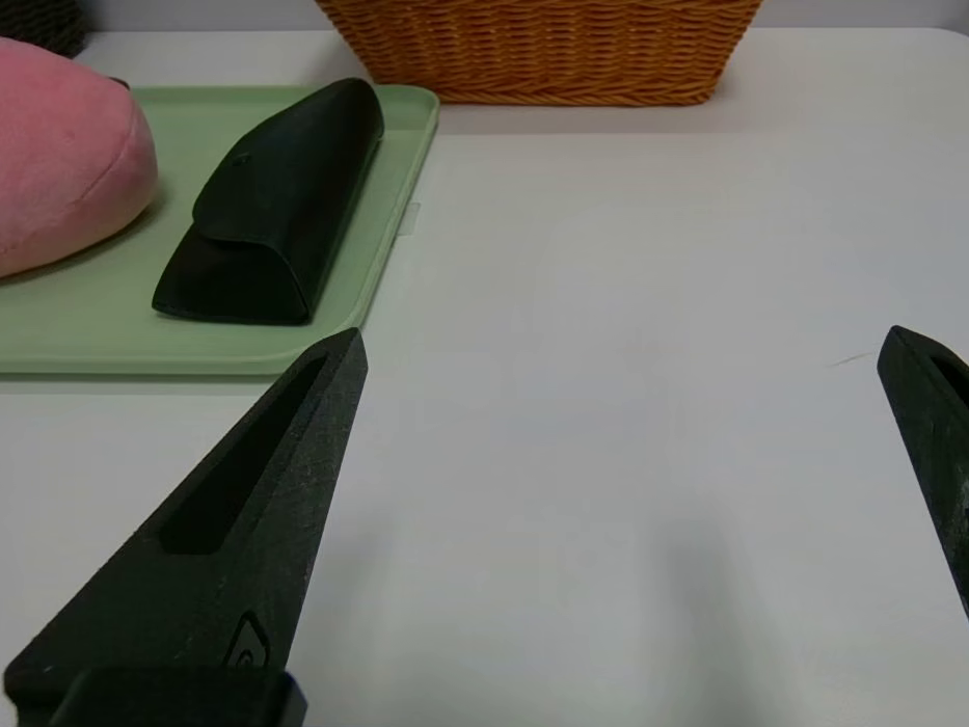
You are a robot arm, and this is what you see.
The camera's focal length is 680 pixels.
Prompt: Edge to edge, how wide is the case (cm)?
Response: Approx. 6.8 cm.

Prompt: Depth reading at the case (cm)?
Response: Approx. 28.2 cm.

